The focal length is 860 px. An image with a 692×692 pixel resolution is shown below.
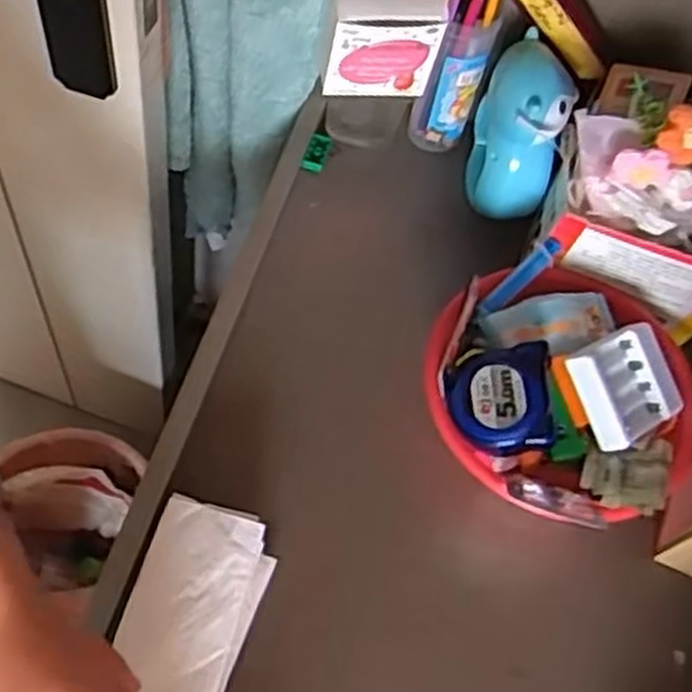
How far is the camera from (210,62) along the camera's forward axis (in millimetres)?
676

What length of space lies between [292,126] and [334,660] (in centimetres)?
39.6

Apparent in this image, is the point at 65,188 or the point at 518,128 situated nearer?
the point at 518,128

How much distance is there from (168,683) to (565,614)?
25.9 cm

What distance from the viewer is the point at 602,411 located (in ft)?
1.873

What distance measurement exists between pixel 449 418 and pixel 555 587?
12.9cm

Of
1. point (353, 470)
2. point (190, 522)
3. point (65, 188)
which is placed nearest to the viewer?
point (190, 522)

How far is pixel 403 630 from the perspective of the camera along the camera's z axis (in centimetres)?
58.9

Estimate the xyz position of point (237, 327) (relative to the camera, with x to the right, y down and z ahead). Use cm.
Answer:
(-8.8, -1.6, 66.9)

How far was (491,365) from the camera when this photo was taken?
0.578 meters

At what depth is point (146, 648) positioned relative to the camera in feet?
1.681

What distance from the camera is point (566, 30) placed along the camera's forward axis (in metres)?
0.616

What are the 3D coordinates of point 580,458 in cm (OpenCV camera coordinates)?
(14.2, 6.7, 58.9)

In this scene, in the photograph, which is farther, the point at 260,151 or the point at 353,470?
the point at 260,151

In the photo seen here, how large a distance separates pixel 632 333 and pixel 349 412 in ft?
0.656

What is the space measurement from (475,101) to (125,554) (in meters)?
0.431

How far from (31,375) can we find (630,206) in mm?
874

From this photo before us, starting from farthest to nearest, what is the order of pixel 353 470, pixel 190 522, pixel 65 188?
pixel 65 188, pixel 353 470, pixel 190 522

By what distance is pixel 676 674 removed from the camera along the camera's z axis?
59.4 centimetres

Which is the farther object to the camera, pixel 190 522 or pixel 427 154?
pixel 427 154

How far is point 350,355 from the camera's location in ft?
2.230

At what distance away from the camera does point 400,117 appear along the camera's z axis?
0.725 meters

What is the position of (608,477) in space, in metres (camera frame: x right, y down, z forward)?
(0.154, 0.076, 0.571)
